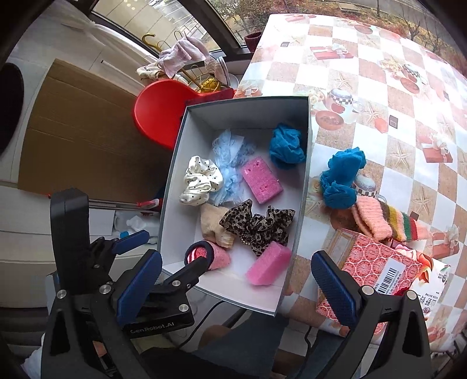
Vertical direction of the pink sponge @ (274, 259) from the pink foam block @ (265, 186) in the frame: down
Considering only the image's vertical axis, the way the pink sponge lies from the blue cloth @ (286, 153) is down.
